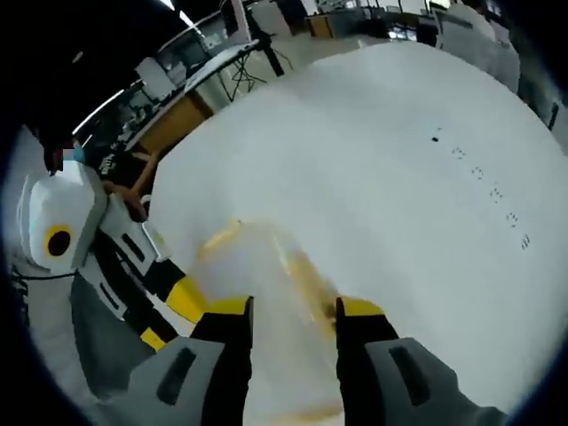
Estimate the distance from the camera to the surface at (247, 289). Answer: About 21.9 cm
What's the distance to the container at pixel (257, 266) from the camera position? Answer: About 22.9 cm
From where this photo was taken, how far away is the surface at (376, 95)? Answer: About 29.8 cm
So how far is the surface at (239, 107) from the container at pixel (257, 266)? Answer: About 45.8 cm
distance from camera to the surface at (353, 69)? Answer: About 37.9 cm
